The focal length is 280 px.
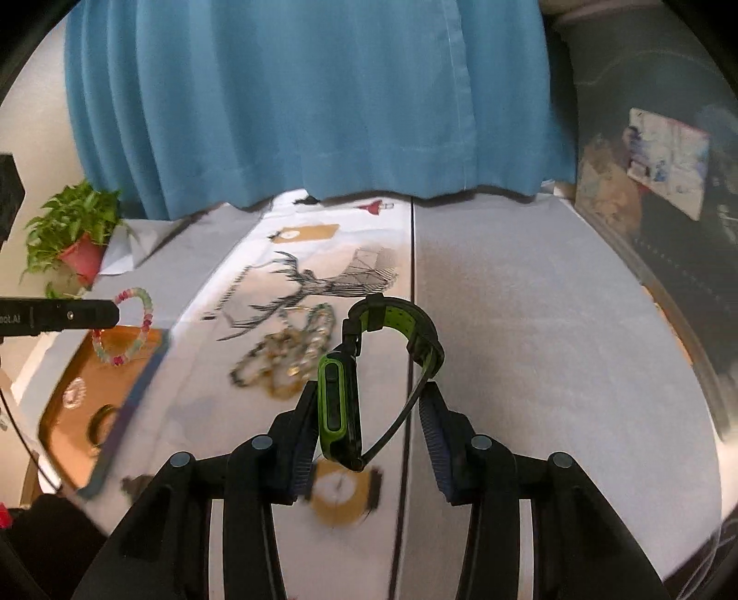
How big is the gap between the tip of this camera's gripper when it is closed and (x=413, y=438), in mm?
92

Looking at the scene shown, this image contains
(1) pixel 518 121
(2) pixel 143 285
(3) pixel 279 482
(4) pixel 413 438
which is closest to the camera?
(3) pixel 279 482

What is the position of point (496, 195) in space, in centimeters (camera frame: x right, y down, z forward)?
(26.8, -24.9, 52.3)

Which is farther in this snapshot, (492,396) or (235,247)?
(235,247)

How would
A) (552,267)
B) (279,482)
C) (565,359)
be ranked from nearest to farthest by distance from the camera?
(279,482)
(565,359)
(552,267)

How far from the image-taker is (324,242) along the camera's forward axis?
1.420 ft

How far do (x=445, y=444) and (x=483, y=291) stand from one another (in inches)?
10.15

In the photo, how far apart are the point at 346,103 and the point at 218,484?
20.87 inches

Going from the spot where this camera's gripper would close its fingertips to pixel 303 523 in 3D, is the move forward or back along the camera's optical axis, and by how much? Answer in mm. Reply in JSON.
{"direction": "forward", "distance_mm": 23}

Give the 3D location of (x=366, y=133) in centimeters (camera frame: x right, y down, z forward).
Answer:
(-0.6, -31.7, 43.2)

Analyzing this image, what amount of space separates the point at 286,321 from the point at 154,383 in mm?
182

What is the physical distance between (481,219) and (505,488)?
0.462 metres

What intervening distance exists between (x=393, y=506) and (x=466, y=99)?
535mm

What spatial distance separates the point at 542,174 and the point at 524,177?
3.9 centimetres

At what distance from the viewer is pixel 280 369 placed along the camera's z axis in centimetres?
25.6

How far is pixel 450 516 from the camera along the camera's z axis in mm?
146

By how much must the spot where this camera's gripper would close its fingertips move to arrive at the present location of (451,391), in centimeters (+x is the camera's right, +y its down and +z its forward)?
(6.6, 2.8, 9.0)

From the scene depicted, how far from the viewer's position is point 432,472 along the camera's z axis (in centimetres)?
17.2

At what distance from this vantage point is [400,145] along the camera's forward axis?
42.9 cm

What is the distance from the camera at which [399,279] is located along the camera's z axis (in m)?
0.339

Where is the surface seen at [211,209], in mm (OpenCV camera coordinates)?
(-435, -283, 656)

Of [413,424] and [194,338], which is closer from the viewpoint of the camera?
[413,424]

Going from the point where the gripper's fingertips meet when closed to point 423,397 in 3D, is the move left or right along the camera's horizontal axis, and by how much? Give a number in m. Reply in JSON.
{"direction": "right", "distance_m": 0.020}

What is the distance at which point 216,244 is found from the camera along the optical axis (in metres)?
0.498

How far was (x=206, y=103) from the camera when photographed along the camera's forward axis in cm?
42.6

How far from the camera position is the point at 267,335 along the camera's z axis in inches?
11.48

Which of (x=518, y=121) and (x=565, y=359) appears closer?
(x=565, y=359)
